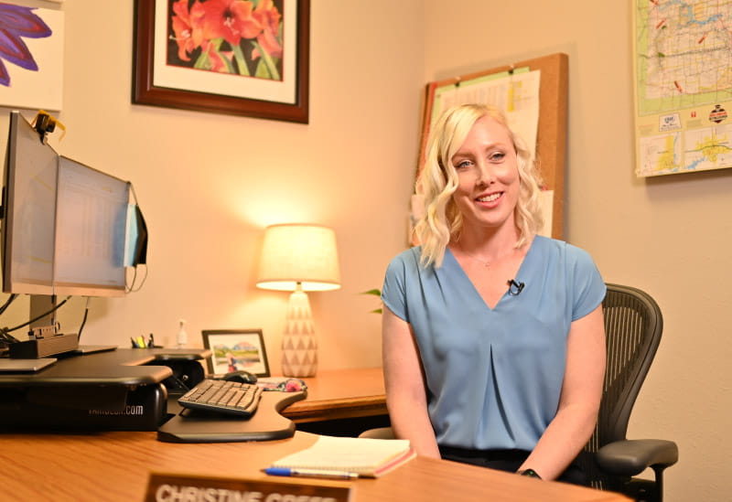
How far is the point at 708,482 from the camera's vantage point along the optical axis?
2248 mm

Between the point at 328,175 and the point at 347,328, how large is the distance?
0.58 meters

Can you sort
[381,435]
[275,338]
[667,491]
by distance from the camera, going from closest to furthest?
[381,435] < [667,491] < [275,338]

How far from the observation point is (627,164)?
8.18ft

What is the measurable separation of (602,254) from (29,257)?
5.73 ft

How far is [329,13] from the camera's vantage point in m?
3.01

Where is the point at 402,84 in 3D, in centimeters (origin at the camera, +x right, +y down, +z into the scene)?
(15, -67, 318)

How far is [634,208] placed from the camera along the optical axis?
8.11 feet

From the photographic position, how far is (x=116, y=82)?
2547 millimetres

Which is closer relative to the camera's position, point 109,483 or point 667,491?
point 109,483

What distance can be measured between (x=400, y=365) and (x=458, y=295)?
0.64 ft

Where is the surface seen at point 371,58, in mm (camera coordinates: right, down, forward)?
(23, -756, 3111)

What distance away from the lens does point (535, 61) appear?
9.02ft

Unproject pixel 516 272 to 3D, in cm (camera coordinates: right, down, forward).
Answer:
(33, 5, 172)

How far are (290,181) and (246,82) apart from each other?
0.38m

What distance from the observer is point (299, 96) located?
9.49 ft

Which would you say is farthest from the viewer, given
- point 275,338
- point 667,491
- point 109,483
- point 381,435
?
point 275,338

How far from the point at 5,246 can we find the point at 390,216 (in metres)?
1.88

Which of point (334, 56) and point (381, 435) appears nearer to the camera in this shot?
point (381, 435)

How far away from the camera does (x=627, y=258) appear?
2486 millimetres

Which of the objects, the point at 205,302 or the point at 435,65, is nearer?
the point at 205,302

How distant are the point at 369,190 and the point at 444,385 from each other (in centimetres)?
150

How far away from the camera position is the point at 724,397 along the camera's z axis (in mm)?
2219
